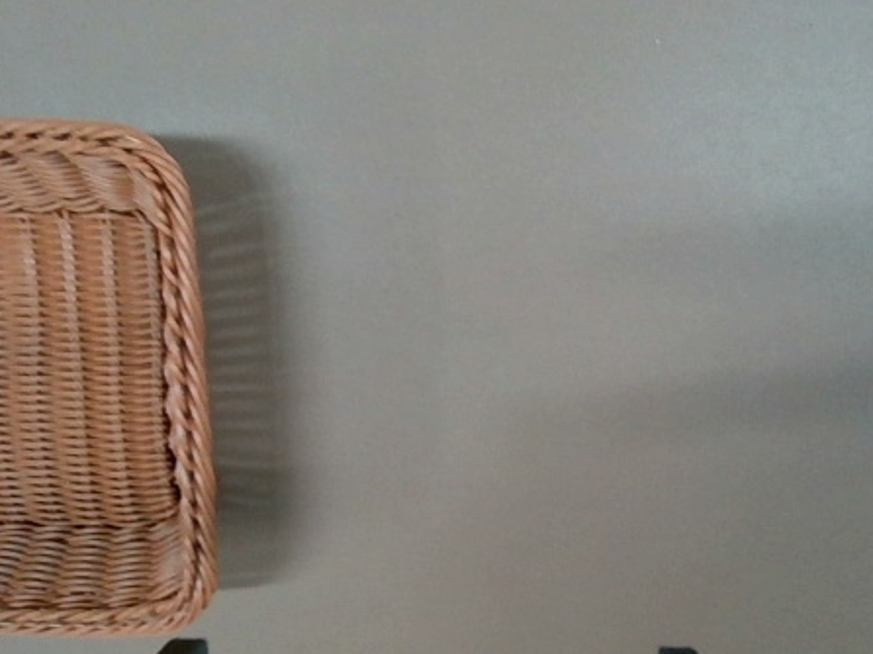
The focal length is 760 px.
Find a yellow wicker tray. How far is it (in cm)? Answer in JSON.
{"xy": [34, 478], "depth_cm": 42.0}
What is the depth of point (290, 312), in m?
0.409
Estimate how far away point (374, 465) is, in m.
0.429
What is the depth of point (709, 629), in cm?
45.6
